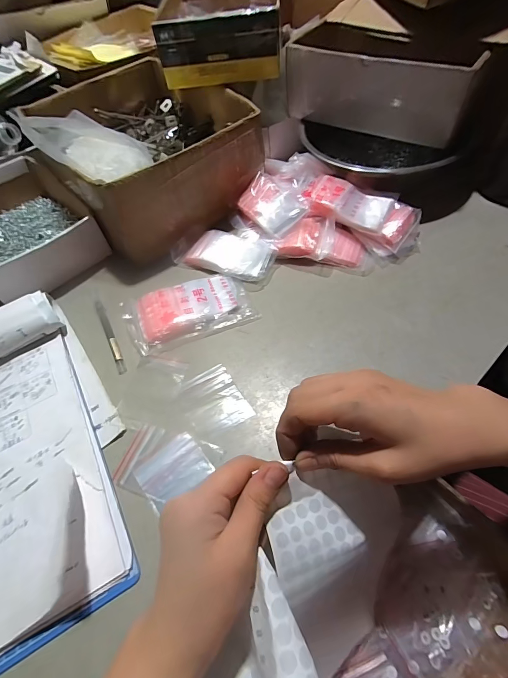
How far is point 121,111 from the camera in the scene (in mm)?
608

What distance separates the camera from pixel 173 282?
17.50 inches

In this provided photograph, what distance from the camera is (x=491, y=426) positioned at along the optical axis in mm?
217

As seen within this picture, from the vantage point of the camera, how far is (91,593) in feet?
0.86

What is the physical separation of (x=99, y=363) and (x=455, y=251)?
1.527ft

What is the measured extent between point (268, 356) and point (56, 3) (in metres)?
0.92

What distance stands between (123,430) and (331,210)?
0.37 metres

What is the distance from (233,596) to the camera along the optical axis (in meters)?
0.20

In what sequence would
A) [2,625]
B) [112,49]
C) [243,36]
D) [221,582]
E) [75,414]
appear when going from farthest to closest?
1. [112,49]
2. [243,36]
3. [75,414]
4. [2,625]
5. [221,582]

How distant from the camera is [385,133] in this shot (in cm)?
48.3

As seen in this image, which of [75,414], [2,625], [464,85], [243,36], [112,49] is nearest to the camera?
[2,625]

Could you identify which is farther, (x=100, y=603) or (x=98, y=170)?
(x=98, y=170)

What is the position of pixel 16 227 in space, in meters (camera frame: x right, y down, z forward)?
(-0.366, -0.172, 0.513)

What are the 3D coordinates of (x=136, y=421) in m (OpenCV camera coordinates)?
(-0.121, 0.084, 0.342)

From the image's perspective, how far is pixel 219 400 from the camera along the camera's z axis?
1.136 ft

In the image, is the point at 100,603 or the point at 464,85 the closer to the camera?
the point at 100,603

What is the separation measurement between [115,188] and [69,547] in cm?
36.4

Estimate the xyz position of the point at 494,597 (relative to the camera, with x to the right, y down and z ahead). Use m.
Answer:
(0.257, 0.277, 0.357)

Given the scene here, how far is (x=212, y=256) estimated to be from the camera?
1.476 feet

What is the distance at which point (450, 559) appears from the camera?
369 millimetres

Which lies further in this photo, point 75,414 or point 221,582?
point 75,414

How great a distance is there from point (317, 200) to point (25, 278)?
1.296ft

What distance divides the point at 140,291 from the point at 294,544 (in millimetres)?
344
